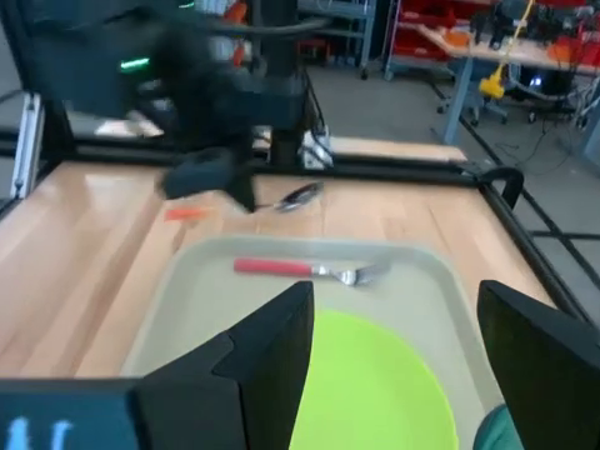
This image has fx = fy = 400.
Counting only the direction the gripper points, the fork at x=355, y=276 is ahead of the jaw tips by 36 centimetres.
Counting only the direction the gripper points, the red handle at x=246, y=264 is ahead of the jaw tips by 35 centimetres.
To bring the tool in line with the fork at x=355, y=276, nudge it left.
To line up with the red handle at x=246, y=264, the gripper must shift left.
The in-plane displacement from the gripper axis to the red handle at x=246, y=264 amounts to 15 centimetres left and 16 centimetres down.
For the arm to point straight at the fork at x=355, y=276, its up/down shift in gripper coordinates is 18 centimetres down.
